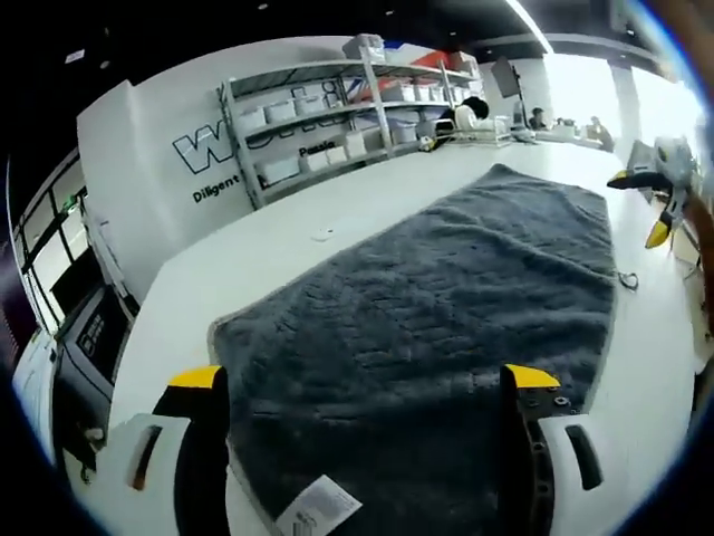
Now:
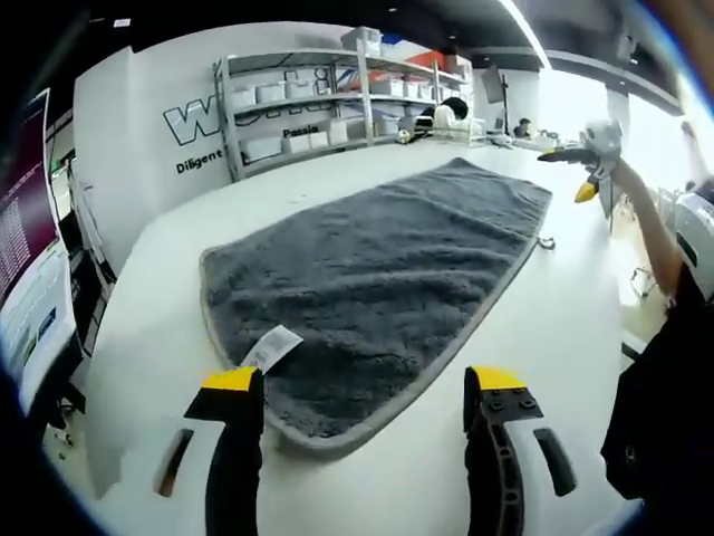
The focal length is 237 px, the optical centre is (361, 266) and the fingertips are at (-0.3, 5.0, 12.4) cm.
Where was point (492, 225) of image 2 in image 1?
[572, 264]
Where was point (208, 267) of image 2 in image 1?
[219, 350]
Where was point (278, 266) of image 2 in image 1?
[309, 361]
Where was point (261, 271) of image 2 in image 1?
[288, 368]
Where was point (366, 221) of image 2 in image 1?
[419, 273]
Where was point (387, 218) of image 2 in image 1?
[446, 265]
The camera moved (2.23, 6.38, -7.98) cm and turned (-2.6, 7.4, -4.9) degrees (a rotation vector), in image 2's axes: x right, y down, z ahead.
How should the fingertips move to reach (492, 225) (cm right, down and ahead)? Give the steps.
Same point in image 1: (572, 264)
Lens distortion: too large to triangulate
Depth ≈ 28.7 cm
Right of the camera ≈ 18.0 cm
Down from the camera ≈ -5.8 cm
From the fingertips = (right, down, depth) - fingertips = (18.0, -5.8, 28.7) - (-0.3, 5.0, 12.4) = (18.3, -10.8, 16.3) cm
Between the fingers? no
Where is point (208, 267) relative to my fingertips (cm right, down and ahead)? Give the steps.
Same point in image 1: (219, 350)
Lens distortion: too large to triangulate
Depth ≈ 27.1 cm
Right of the camera ≈ -20.7 cm
Down from the camera ≈ 0.1 cm
From the fingertips = (right, down, depth) - fingertips = (-20.7, 0.1, 27.1) - (-0.3, 5.0, 12.4) = (-20.4, -4.9, 14.7) cm
Between the fingers? no
